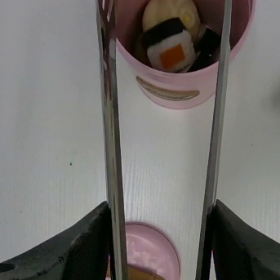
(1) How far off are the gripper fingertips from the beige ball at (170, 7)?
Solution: About 220 millimetres.
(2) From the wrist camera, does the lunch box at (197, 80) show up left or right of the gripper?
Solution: Right.
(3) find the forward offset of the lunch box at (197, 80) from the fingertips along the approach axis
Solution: About 118 millimetres.
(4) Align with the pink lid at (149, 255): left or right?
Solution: Left.
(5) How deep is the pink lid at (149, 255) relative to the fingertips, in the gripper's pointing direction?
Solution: About 72 millimetres.
